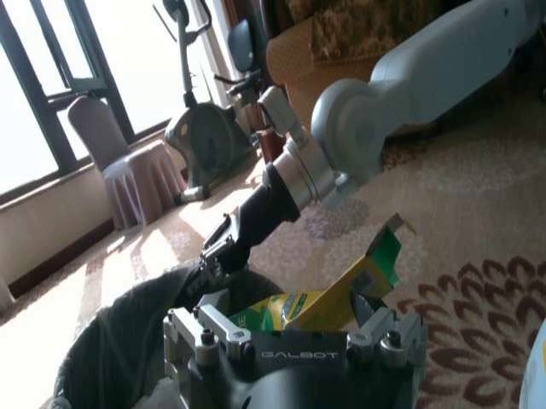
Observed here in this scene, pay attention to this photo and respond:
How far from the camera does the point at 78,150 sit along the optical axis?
8.110ft

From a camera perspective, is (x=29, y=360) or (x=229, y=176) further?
(x=229, y=176)

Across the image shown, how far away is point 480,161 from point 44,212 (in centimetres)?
280.6

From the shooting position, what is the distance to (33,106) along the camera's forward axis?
2.215 m

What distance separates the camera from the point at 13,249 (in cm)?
195.3

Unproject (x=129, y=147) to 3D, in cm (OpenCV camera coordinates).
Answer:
(-145.3, -44.7, 271.7)

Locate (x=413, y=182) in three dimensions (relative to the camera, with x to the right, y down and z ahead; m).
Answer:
(0.599, -0.084, 1.209)

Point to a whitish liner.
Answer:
(162,396)

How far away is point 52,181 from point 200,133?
4.098 feet

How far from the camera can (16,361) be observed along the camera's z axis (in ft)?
4.004

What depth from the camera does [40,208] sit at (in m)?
2.091

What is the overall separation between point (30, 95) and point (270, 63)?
2.000 metres

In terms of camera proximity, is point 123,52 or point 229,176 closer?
point 229,176

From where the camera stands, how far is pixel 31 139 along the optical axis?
2203 millimetres

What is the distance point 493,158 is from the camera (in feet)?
3.705

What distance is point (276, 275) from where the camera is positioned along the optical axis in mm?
1021

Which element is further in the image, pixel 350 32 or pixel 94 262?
pixel 94 262

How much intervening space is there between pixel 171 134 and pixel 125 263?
83.6 centimetres
